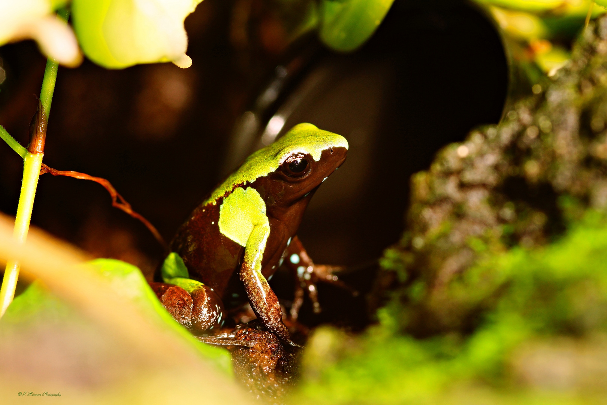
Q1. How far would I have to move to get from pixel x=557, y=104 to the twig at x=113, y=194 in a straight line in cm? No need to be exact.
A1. ~4 centimeters.

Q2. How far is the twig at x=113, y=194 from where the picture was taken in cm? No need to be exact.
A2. ~5 centimeters.

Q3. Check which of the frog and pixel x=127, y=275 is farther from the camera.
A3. The frog.

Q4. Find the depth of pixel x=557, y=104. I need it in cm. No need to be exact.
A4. ~4 centimeters.

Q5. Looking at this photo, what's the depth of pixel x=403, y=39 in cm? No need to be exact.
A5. ~6 centimeters.

